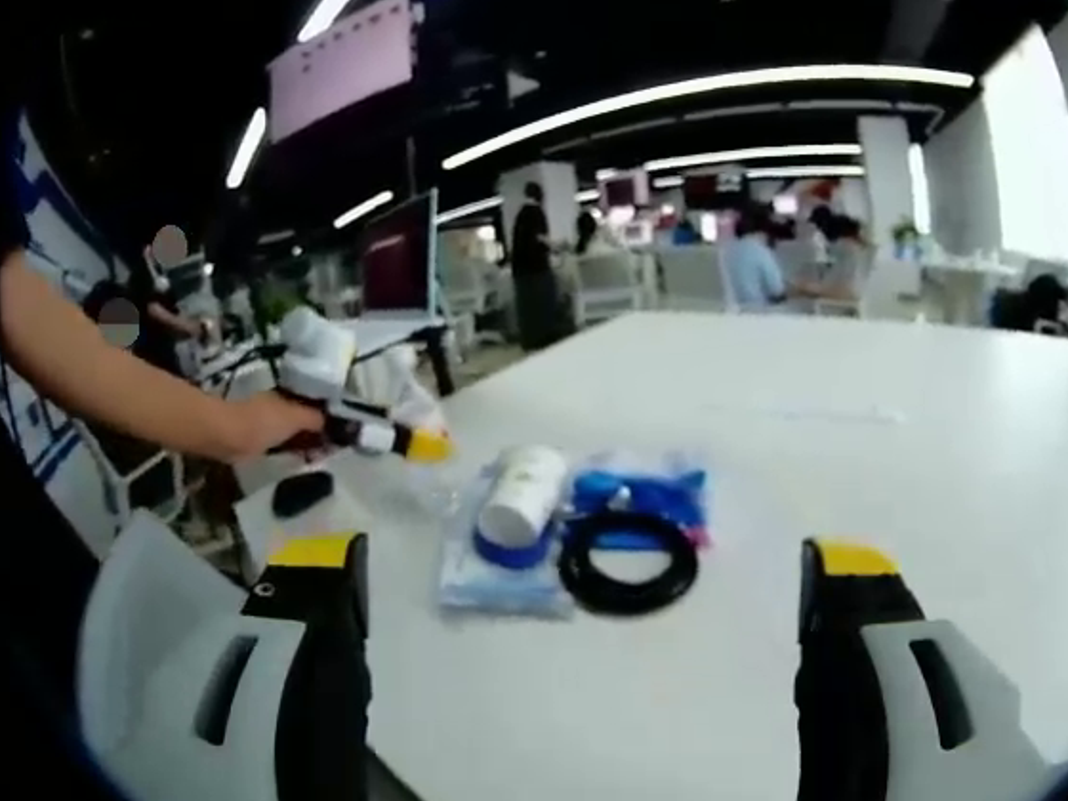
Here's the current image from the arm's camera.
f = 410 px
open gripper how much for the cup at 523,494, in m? It's about 0.059 metres across.
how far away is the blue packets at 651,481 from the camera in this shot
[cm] Depth: 35.3 centimetres.
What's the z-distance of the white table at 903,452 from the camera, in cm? Around 34.6 centimetres.
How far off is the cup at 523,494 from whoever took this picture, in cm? 31.2 centimetres or so.
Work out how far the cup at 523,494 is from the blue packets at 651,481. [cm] That's roughly 11.8 centimetres.
